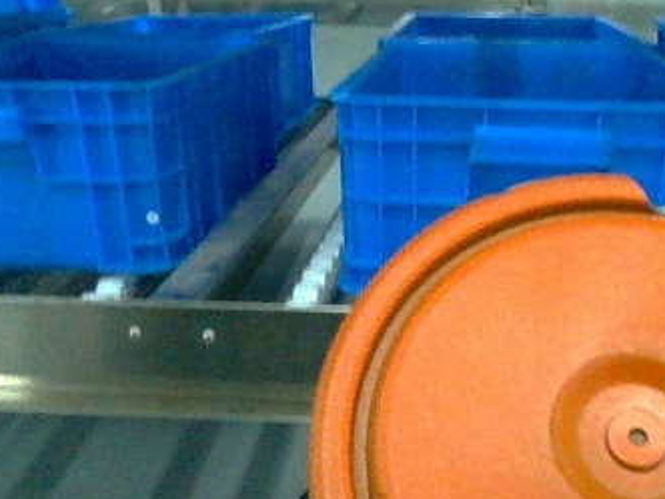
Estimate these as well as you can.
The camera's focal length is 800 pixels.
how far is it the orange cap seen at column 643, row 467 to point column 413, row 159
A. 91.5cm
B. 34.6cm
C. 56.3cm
C
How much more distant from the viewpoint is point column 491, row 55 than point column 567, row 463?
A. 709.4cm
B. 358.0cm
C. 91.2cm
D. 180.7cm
C
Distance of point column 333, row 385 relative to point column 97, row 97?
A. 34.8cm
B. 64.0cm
B
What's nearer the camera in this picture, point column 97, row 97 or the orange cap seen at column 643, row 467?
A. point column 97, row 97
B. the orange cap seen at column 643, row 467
B
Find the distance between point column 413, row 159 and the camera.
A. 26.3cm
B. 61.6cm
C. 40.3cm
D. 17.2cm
B
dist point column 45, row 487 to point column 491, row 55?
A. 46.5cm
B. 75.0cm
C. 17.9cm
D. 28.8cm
B
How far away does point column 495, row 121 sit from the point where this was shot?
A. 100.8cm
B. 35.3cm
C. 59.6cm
C
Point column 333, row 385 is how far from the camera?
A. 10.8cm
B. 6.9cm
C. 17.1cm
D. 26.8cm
B
